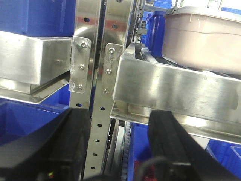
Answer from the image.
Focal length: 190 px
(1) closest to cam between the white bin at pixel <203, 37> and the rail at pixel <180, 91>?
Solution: the rail
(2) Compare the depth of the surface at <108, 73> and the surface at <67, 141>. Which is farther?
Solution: the surface at <108, 73>
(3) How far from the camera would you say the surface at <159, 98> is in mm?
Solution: 281 mm
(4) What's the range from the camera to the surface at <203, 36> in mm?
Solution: 482 mm
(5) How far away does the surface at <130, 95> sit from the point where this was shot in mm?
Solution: 284 mm
